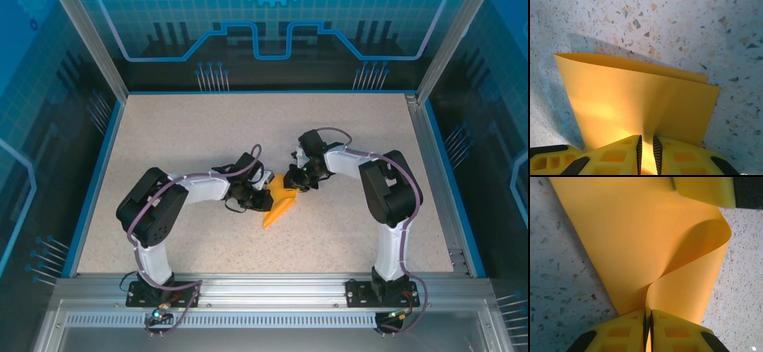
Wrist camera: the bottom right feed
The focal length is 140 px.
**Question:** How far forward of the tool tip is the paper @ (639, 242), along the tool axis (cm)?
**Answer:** 1.1 cm

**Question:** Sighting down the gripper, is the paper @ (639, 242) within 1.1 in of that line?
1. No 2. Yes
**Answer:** 1

